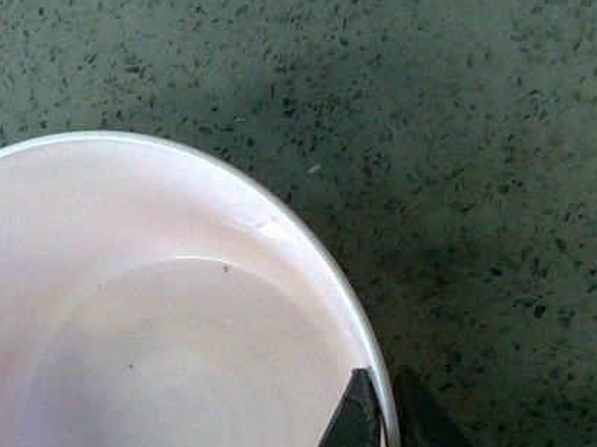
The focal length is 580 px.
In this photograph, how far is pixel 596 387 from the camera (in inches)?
4.29

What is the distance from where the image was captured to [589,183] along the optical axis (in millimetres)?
119

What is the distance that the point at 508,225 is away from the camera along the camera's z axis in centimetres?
12.3

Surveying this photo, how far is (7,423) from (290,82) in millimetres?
111

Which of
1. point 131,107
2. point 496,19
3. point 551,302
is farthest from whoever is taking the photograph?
point 131,107

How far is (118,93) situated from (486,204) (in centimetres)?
10.6

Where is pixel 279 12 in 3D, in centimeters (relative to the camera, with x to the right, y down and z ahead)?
(-0.5, -5.6, 15.7)

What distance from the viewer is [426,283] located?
0.12 m

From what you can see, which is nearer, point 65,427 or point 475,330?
point 475,330

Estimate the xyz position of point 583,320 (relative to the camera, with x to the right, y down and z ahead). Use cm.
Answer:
(5.8, 2.0, 11.3)

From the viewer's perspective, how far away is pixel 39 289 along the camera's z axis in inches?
5.59

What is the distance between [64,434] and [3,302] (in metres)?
0.04

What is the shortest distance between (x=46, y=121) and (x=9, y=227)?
56 millimetres

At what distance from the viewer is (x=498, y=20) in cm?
13.6

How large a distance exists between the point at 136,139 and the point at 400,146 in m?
0.07

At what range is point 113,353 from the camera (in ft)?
0.47

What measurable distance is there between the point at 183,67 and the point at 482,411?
0.385ft

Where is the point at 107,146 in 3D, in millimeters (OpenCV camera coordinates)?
(-32, -13, 101)

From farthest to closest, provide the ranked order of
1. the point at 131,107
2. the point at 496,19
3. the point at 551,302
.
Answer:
the point at 131,107
the point at 496,19
the point at 551,302

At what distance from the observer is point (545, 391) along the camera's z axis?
0.11m

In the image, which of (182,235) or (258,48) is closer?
(182,235)

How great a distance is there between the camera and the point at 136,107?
164 mm

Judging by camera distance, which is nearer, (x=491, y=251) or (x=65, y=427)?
(x=491, y=251)
